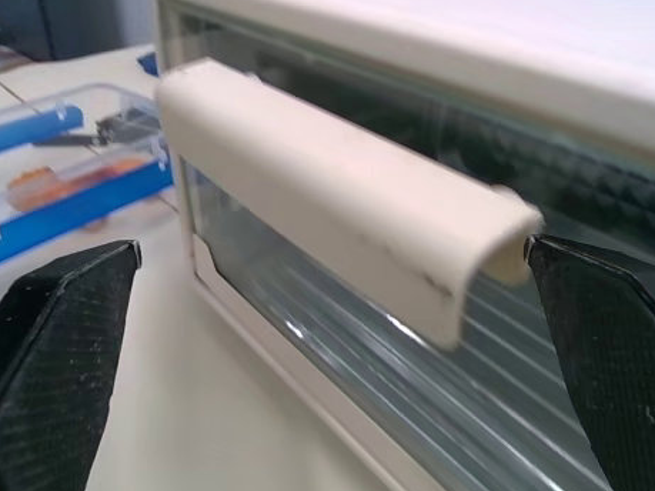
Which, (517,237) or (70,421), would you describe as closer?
(70,421)

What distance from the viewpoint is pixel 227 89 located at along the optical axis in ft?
0.55

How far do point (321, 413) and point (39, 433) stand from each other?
180 millimetres

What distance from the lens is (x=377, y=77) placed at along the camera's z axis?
16.9 cm

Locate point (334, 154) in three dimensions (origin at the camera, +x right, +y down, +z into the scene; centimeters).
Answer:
(0.2, -2.2, 13.3)

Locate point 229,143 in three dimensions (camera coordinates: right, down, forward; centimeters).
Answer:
(-2.8, -2.9, 15.6)

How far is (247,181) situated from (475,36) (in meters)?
0.07

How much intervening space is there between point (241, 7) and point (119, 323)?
14.5 centimetres

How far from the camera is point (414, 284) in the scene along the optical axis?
0.11m

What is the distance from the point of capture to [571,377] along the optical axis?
0.291 feet

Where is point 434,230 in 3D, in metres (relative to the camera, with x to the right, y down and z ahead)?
(0.020, -0.003, 0.107)

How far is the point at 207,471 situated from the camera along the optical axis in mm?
253

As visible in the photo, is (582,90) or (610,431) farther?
(582,90)

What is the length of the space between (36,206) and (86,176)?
1.47 inches

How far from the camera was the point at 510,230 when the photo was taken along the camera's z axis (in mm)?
104

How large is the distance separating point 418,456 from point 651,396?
0.16 meters

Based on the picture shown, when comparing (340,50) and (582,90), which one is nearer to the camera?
(582,90)

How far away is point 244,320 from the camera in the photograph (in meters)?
0.27

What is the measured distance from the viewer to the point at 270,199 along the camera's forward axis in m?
0.15

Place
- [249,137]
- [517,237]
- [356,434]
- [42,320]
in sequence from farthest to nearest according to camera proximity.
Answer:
[356,434] > [249,137] > [517,237] > [42,320]

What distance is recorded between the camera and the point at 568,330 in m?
0.09

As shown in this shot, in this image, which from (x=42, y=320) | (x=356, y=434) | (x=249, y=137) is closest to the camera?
(x=42, y=320)
